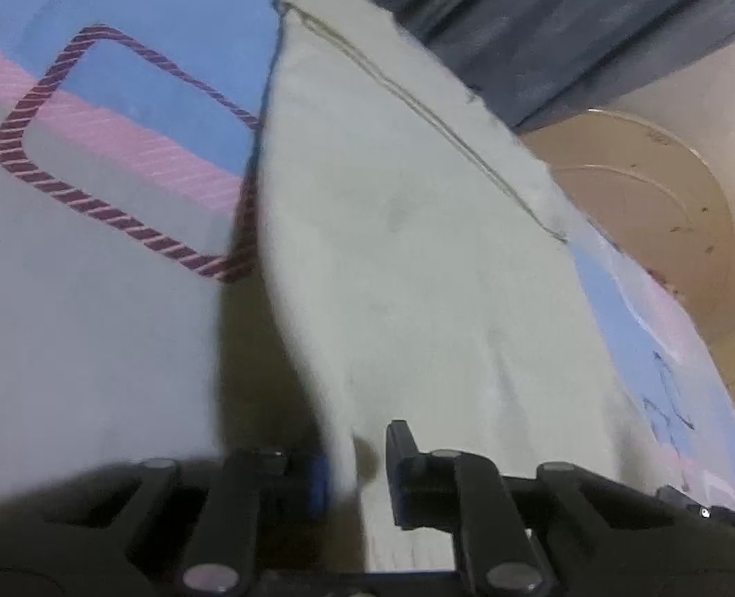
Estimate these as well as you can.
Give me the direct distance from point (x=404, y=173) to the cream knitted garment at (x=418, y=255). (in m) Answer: About 0.078 m.
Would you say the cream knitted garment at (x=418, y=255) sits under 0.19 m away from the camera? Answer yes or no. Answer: No.
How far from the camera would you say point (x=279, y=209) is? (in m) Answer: About 0.206 m.
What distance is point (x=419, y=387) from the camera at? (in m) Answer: About 0.206 m.
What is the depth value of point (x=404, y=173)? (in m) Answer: About 0.324 m.
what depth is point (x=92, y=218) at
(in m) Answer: About 0.144 m.
